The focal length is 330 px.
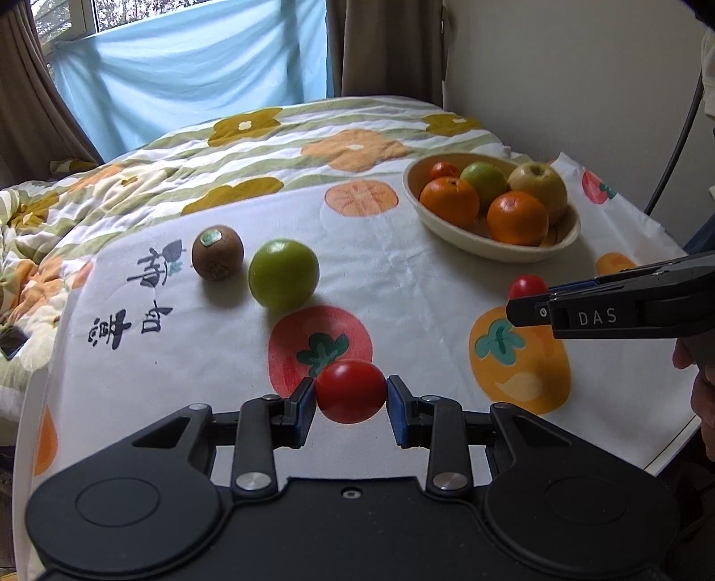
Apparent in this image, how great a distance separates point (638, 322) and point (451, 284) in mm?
185

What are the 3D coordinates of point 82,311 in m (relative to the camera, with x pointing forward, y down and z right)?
(0.265, 0.001, -0.281)

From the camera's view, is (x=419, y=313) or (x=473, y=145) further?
(x=473, y=145)

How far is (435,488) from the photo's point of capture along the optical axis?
6.0 centimetres

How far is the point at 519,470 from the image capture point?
0.06 metres

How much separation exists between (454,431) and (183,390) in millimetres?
203

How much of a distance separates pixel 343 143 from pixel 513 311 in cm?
83.1

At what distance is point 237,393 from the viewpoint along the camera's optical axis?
0.22 metres

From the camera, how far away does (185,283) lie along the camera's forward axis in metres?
0.29

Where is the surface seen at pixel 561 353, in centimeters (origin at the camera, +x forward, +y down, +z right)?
(22.6, 3.4, 16.7)

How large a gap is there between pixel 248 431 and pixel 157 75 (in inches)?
65.18

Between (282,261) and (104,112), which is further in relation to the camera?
(104,112)

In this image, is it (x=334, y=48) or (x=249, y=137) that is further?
(x=334, y=48)

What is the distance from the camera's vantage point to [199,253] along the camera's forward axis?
264 millimetres

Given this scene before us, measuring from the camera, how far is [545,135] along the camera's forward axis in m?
0.85

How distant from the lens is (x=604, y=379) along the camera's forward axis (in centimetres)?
20.7

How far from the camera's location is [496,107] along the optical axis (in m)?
1.01
